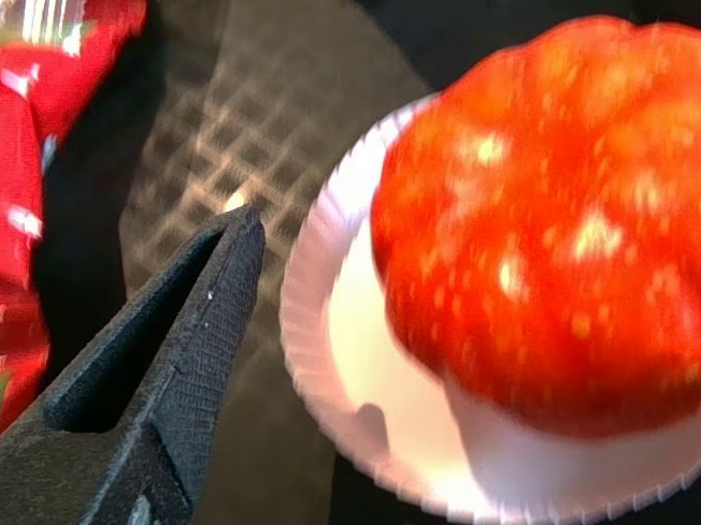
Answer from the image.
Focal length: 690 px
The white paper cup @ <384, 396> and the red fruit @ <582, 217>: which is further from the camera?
white paper cup
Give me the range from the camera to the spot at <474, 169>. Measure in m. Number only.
0.110
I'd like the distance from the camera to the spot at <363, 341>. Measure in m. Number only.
0.150
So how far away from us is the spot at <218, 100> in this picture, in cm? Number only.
19.0
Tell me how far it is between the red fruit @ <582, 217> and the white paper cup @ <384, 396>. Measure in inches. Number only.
2.5
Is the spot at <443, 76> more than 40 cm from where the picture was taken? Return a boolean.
false
